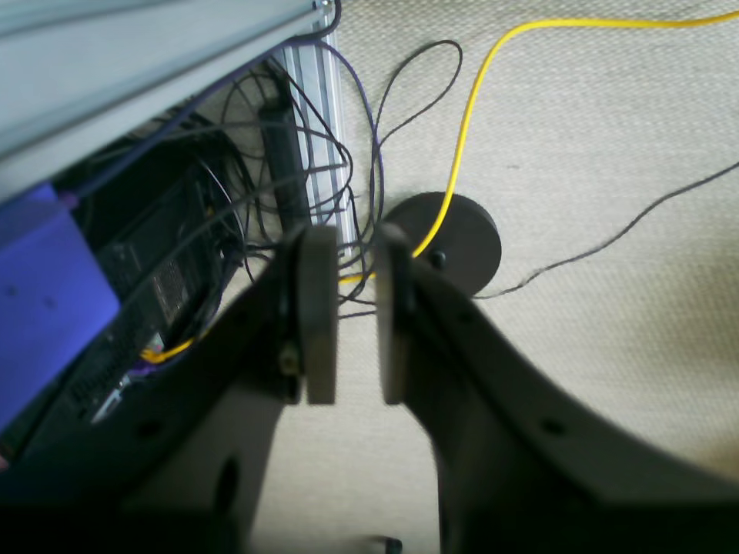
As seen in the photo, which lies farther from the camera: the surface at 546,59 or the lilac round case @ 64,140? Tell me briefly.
I can't spot any lilac round case.
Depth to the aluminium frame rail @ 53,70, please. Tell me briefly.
5.5 inches, roughly.
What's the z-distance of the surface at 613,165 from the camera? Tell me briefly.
25.3 inches, roughly.
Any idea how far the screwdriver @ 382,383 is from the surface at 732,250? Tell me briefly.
I can't see the screwdriver here.
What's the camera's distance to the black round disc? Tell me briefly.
Close to 28.2 inches.
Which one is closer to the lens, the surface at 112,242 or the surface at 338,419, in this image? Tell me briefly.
The surface at 112,242, by the look of it.
